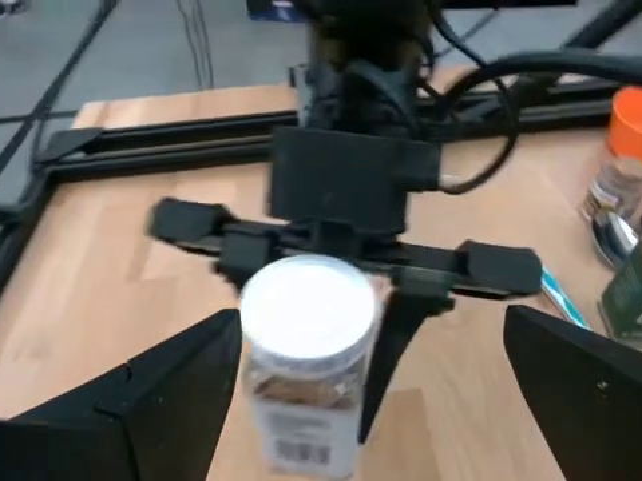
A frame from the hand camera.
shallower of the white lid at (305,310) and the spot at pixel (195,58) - the white lid at (305,310)
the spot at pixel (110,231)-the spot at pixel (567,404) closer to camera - the spot at pixel (567,404)
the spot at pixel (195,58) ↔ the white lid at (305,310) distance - 111.0 inches
